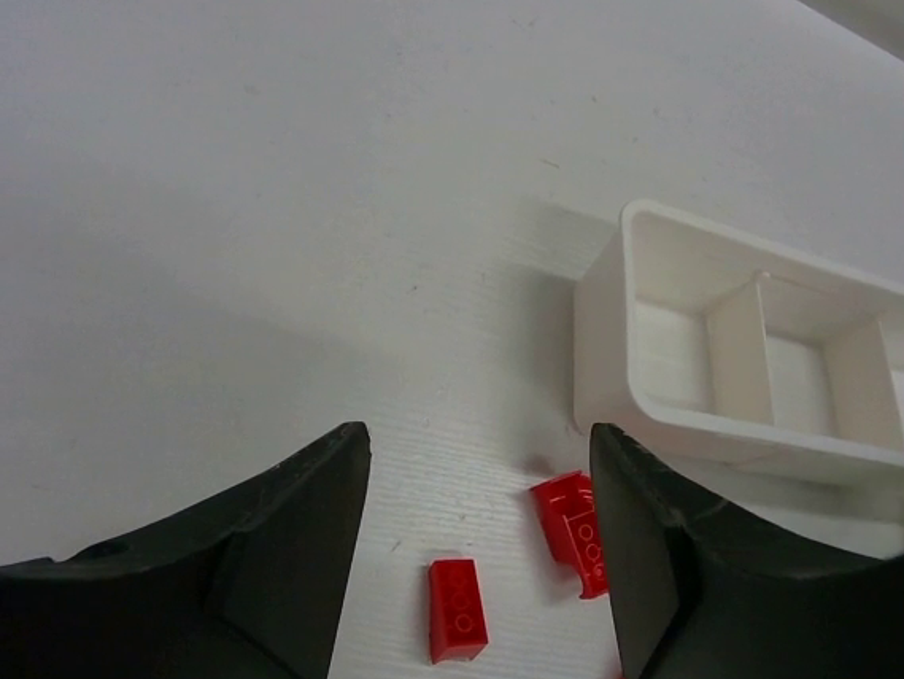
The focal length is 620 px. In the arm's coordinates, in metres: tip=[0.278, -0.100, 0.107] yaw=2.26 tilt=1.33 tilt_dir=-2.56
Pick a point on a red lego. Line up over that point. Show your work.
Red lego: pixel (456, 622)
Where the gripper would land: (391, 514)
Error right in the picture ≈ 0.022 m
Error up in the picture ≈ -0.039 m
Picture right, in the arm's axes = (cos(yaw), sin(yaw)) = (cos(2.26), sin(2.26)) = (-0.636, 0.772)
Picture up, in the arm's axes = (-sin(yaw), cos(yaw)) = (-0.772, -0.636)
Move = error right · picture right + error up · picture up = 0.022 · (-0.636, 0.772) + (-0.039) · (-0.772, -0.636) = (0.016, 0.042) m
Target = tip + move = (0.278, -0.100) + (0.016, 0.042) = (0.294, -0.058) m
Distance to move = √(0.016² + 0.042²) = 0.045 m
Lined up before moving (within 0.02 m)? 0.045 ≥ 0.02, so no
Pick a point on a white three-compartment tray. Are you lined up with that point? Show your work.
White three-compartment tray: pixel (753, 355)
Where the gripper would land: (391, 514)
Error right in the picture ≈ 0.160 m
Error up in the picture ≈ 0.079 m
Picture right, in the arm's axes = (cos(yaw), sin(yaw)) = (cos(2.26), sin(2.26)) = (-0.636, 0.772)
Picture up, in the arm's axes = (-sin(yaw), cos(yaw)) = (-0.772, -0.636)
Move = error right · picture right + error up · picture up = 0.160 · (-0.636, 0.772) + 0.079 · (-0.772, -0.636) = (-0.163, 0.073) m
Target = tip + move = (0.278, -0.100) + (-0.163, 0.073) = (0.115, -0.027) m
Distance to move = √((-0.163)² + 0.073²) = 0.179 m
Lined up (within 0.02 m)? 0.179 ≥ 0.02, so no
